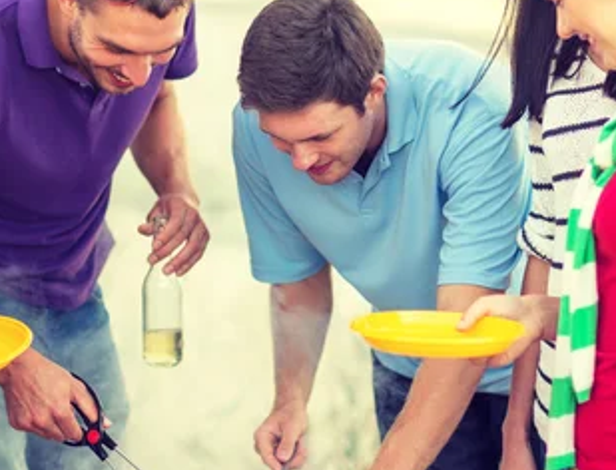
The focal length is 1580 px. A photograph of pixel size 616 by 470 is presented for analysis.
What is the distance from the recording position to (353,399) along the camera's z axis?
14.6 ft

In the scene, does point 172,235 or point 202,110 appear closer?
point 172,235

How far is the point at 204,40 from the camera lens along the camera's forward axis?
455 cm

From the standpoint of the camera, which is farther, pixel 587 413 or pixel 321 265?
pixel 321 265

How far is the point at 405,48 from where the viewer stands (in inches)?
130

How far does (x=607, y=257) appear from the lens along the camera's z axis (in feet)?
7.14

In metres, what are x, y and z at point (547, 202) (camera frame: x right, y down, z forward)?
(0.42, -0.06, 2.79)

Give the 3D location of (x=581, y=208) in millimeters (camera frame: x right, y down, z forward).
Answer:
(378, -37, 2198)

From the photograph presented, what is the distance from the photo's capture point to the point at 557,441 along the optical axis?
2276 mm

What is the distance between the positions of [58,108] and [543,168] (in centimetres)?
102

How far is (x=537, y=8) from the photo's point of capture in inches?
108

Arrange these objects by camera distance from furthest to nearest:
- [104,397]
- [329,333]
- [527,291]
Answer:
1. [329,333]
2. [104,397]
3. [527,291]

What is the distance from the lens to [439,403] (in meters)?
3.03

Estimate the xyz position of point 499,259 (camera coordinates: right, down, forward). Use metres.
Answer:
(0.37, 0.05, 3.07)

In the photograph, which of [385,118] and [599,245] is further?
[385,118]

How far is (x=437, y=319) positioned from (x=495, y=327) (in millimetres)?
140

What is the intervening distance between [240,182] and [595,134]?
38.8 inches

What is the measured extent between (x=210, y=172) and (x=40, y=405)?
1.63 m

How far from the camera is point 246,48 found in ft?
9.90

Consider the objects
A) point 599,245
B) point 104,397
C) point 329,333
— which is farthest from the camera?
point 329,333

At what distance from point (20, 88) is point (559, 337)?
1.35 meters

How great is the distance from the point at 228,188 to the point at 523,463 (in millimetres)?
1922

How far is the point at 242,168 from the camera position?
10.9 ft
